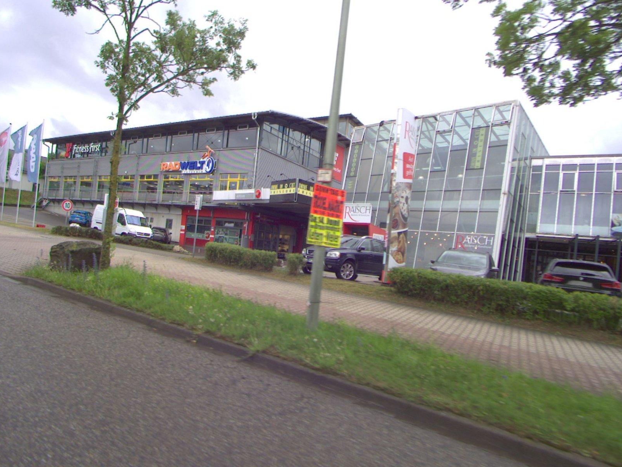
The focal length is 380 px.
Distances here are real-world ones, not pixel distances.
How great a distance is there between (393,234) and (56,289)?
9.19 m

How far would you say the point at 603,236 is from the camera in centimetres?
2215

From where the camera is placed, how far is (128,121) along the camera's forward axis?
8.41 m

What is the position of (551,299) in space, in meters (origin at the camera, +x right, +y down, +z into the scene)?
(5.72, 1.51, 9.45)

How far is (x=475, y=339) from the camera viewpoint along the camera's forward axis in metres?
7.33

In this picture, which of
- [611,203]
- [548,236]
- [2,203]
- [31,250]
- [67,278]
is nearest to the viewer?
[67,278]

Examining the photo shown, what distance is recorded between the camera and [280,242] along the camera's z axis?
1635 inches

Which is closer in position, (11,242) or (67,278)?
(67,278)

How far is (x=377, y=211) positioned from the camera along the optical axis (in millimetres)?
27107

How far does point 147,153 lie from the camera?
42403 millimetres

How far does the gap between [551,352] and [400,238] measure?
595 cm

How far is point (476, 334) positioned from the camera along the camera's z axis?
25.5 feet

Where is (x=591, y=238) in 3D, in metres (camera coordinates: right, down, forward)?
(15.67, 0.29, 22.40)

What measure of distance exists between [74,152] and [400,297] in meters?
52.8

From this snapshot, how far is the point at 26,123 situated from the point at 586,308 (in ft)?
106

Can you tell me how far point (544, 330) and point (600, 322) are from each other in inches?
47.7

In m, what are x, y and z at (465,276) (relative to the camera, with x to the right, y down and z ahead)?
(4.09, 1.09, 10.38)

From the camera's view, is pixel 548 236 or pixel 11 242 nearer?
pixel 11 242

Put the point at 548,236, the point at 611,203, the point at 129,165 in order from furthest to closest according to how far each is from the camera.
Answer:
1. the point at 129,165
2. the point at 548,236
3. the point at 611,203

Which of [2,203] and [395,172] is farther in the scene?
[2,203]

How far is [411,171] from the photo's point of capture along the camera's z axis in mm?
13093

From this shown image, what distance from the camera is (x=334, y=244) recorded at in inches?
231

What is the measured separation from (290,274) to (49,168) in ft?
179
